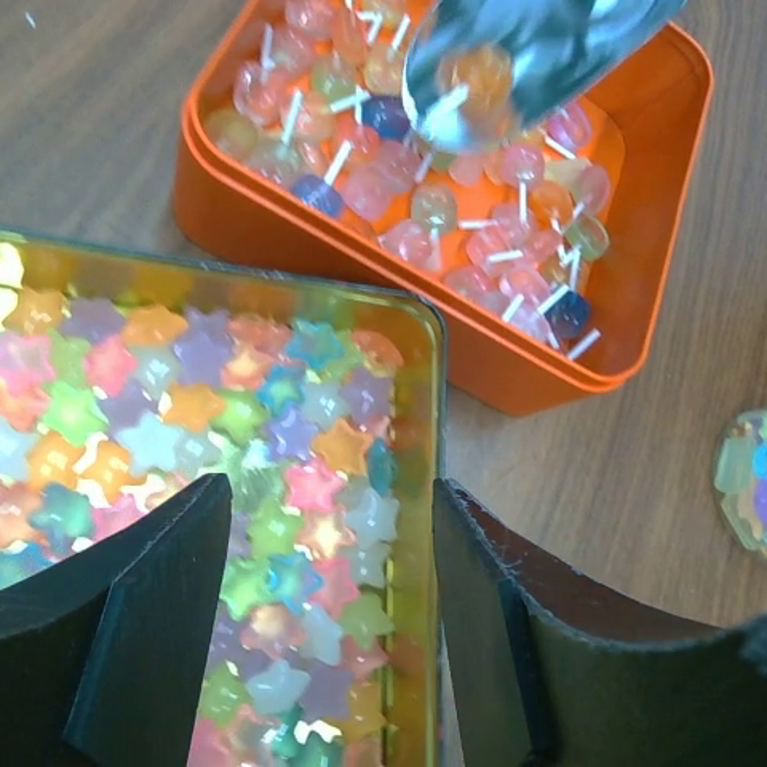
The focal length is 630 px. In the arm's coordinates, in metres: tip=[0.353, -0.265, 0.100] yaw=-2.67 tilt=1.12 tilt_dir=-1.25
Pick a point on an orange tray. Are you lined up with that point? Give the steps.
Orange tray: at (647, 111)
Spot straight below the gripper: (275, 511)
Gap right in the picture ≈ 0.180 m
Gap up in the picture ≈ 0.202 m
Picture right, in the arm's axes = (cos(yaw), sin(yaw)) = (cos(-2.67), sin(-2.67)) = (-0.891, -0.454)
Picture up, in the arm's axes = (-sin(yaw), cos(yaw)) = (0.454, -0.891)
Move = gap right * picture right + gap up * picture up = 0.180 * (-0.891, -0.454) + 0.202 * (0.454, -0.891) = (-0.069, -0.262) m
Goal = tip + move = (0.353, -0.265) + (-0.069, -0.262) = (0.284, -0.527) m
Length of the move = sqrt((-0.069)^2 + (-0.262)^2) = 0.271 m
Lined up (within 0.02 m)? 0.271 >= 0.02, so no
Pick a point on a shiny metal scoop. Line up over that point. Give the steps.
Shiny metal scoop: at (563, 43)
Spot straight below the gripper: (275, 511)
Gap right in the picture ≈ 0.081 m
Gap up in the picture ≈ 0.154 m
Picture right, in the arm's axes = (cos(yaw), sin(yaw)) = (cos(-2.67), sin(-2.67)) = (-0.891, -0.454)
Picture up, in the arm's axes = (-sin(yaw), cos(yaw)) = (0.454, -0.891)
Move = gap right * picture right + gap up * picture up = 0.081 * (-0.891, -0.454) + 0.154 * (0.454, -0.891) = (-0.002, -0.174) m
Goal = tip + move = (0.353, -0.265) + (-0.002, -0.174) = (0.351, -0.439) m
Length of the move = sqrt((-0.002)^2 + (-0.174)^2) = 0.174 m
Already lined up (within 0.02 m)? 0.174 >= 0.02, so no
